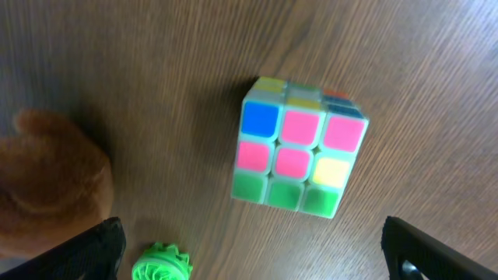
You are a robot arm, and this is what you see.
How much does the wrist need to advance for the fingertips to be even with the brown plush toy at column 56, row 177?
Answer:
The brown plush toy at column 56, row 177 is 6.1 centimetres ahead.
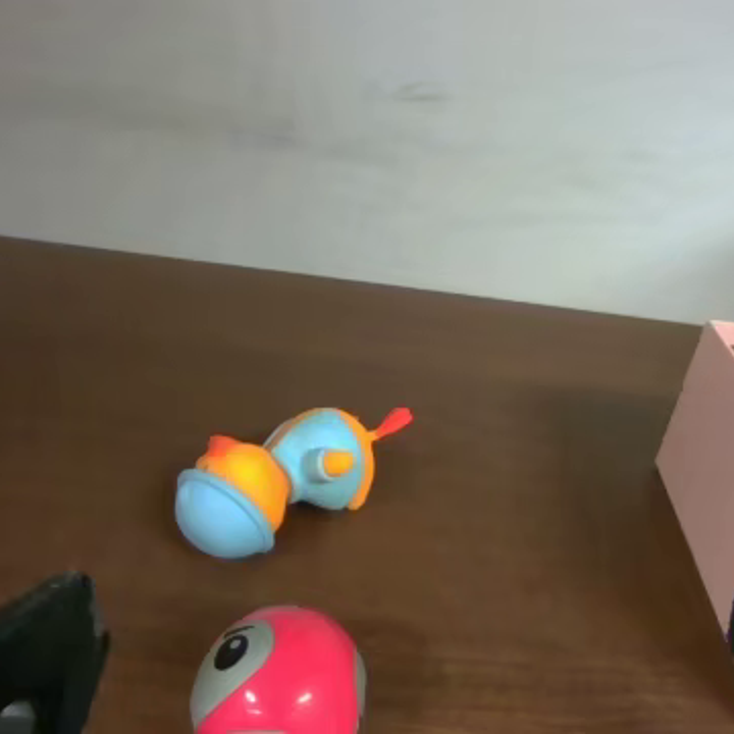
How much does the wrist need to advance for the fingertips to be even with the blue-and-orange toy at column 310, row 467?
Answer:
The blue-and-orange toy at column 310, row 467 is 20.2 centimetres ahead.
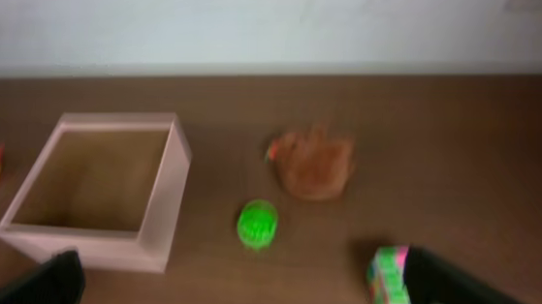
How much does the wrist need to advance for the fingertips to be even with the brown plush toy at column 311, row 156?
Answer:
The brown plush toy at column 311, row 156 is 31.8 centimetres ahead.
